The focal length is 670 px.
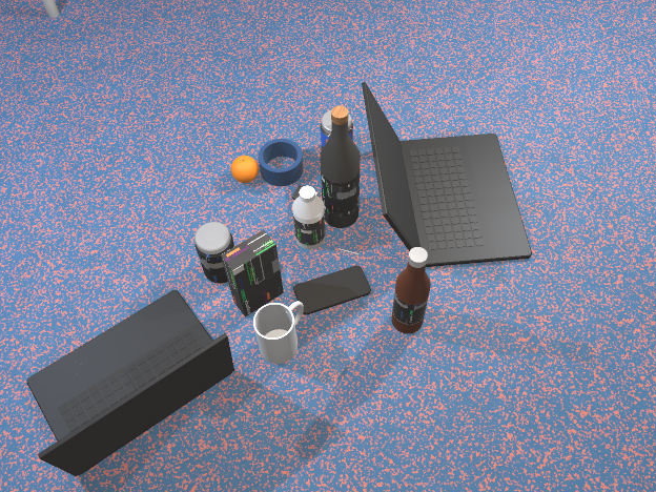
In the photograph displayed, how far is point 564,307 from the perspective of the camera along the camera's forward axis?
1288mm

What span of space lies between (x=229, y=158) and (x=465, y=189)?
0.525 meters

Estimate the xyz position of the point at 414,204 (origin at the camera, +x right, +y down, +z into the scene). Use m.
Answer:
(0.182, -0.087, 1.414)

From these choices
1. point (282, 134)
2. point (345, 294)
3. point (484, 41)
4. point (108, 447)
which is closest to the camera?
point (108, 447)

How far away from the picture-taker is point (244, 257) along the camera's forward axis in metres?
1.161

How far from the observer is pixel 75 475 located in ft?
3.660

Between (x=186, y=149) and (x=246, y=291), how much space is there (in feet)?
1.514

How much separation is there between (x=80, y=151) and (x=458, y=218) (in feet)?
2.827

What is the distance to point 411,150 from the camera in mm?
1494

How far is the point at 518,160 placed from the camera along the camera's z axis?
149.0 cm

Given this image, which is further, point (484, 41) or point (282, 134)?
point (484, 41)

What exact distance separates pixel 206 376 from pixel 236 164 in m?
0.492

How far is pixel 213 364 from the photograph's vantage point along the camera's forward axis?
1.115 metres

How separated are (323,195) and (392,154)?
0.173 meters

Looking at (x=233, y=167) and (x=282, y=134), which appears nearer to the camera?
(x=233, y=167)

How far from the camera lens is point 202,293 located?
1.321 metres

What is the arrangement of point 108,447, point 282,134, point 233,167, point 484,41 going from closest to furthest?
point 108,447, point 233,167, point 282,134, point 484,41

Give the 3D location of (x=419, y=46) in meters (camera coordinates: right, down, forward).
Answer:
(0.232, -0.503, 1.700)

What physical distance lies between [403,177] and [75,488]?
85.1 cm

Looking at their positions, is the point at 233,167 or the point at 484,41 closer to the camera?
the point at 233,167

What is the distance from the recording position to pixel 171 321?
127.6 centimetres

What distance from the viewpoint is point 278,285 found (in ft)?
4.205

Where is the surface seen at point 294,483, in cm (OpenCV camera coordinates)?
(-5.5, 39.5, 111.9)
